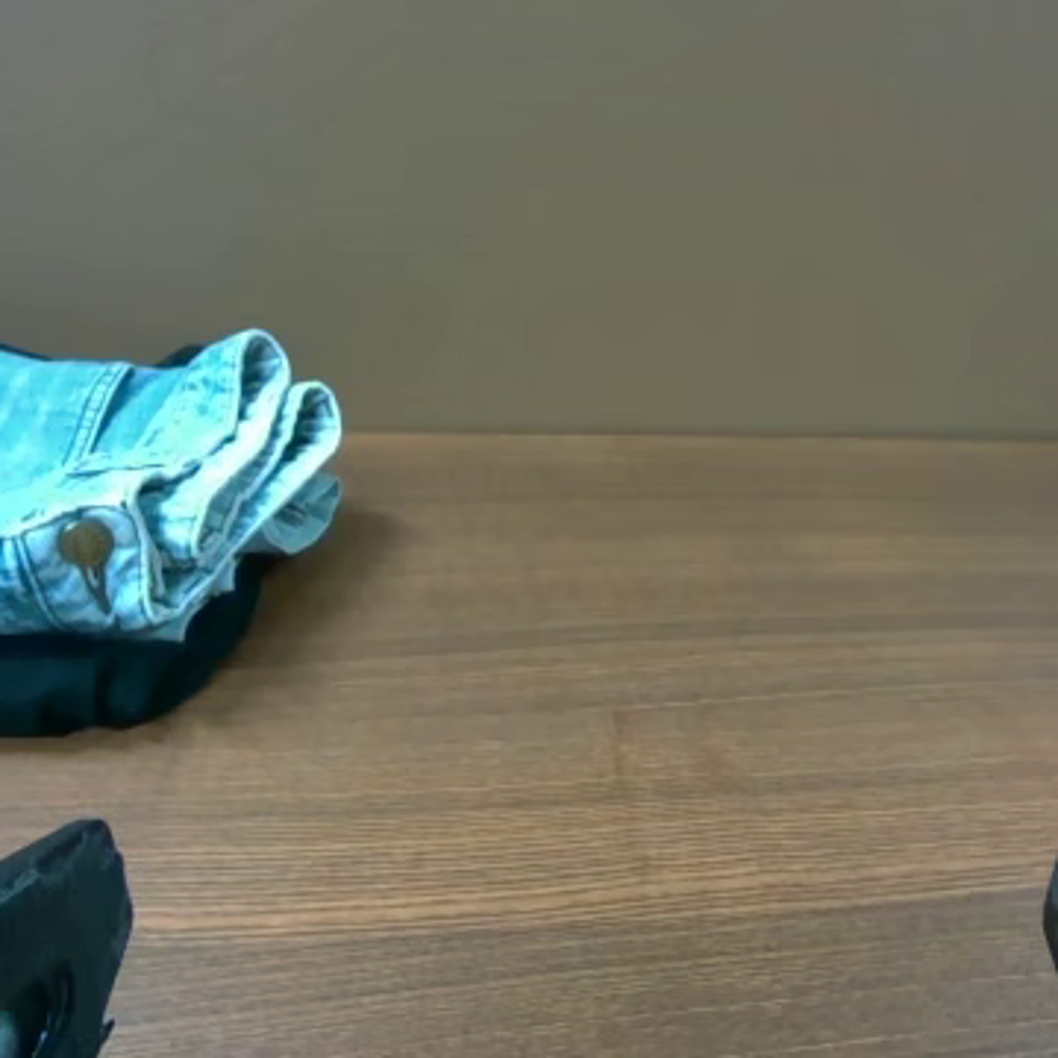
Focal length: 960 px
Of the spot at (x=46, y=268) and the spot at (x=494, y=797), the spot at (x=46, y=268) is higher.
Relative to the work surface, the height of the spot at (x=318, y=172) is 157 mm.
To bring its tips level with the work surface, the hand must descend 178 mm.
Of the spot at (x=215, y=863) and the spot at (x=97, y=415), the spot at (x=215, y=863) is lower.
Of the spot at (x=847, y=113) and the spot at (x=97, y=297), the spot at (x=847, y=113) is higher.
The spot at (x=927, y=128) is 203 mm above the work surface.
